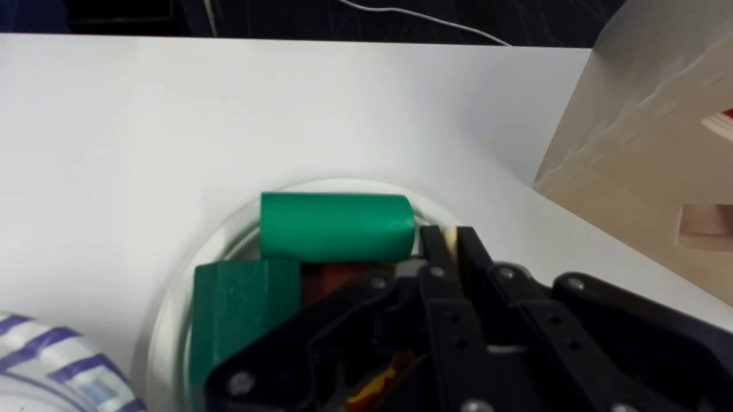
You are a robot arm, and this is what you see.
Prompt: What's the distance from my viewpoint to the spot at pixel (226, 142)? Reply in plain English.
Response: The z-distance from the camera to the spot at pixel (226, 142) is 0.211 m.

Prompt: Check: the spot at pixel (292, 172) nearer than 0.32 m to camera?
Response: yes

Prompt: Give the depth of the spot at pixel (556, 50) relative to the camera. Reply in plain English.
Response: In camera coordinates, the spot at pixel (556, 50) has a depth of 0.268 m.

Prompt: Range to the spot at pixel (303, 199)? Reply in plain English.
Response: From the lens, the spot at pixel (303, 199) is about 0.170 m away.

Prompt: Checking: how far is the spot at pixel (226, 142) from the spot at pixel (292, 172)? Reply in plain English.
Response: The real-world distance between the spot at pixel (226, 142) and the spot at pixel (292, 172) is approximately 0.037 m.

Prompt: I'm trying to figure out if the spot at pixel (160, 62) or the spot at pixel (446, 308) is closer to the camera. Which? Reply in plain English.
Response: Of the spot at pixel (160, 62) and the spot at pixel (446, 308), the shallower in depth is the spot at pixel (446, 308).

Prompt: Let me know the depth of the spot at pixel (164, 161). Reply in plain English.
Response: Looking through the camera, the spot at pixel (164, 161) is about 0.203 m away.

